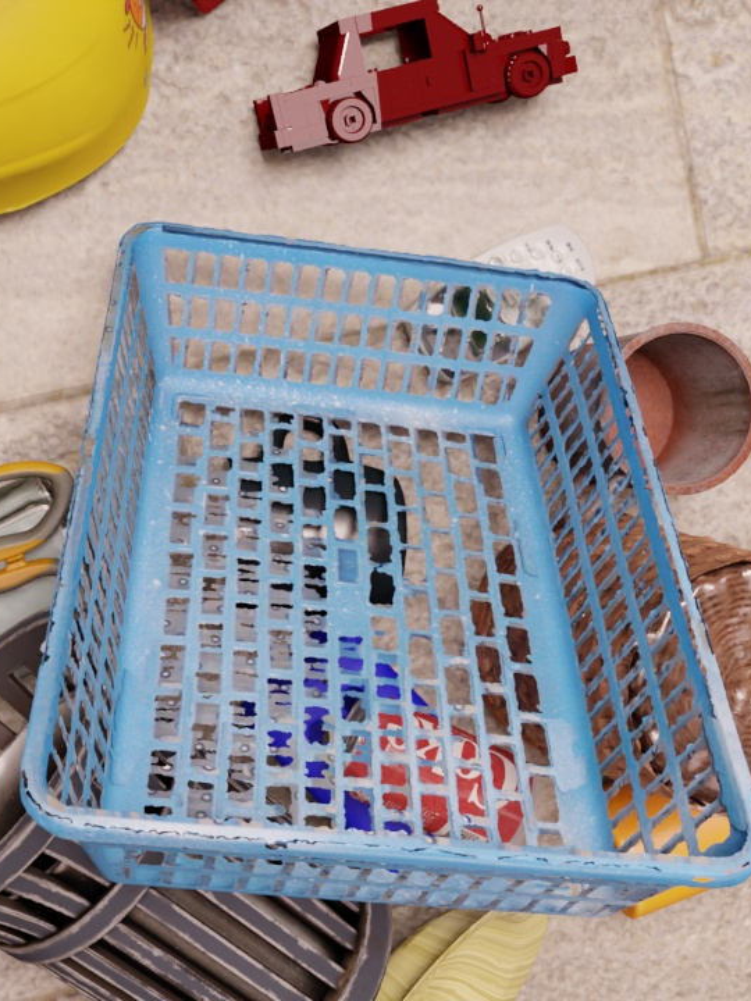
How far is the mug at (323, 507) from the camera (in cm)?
70.4
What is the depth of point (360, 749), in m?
0.665
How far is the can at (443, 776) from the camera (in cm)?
64.1
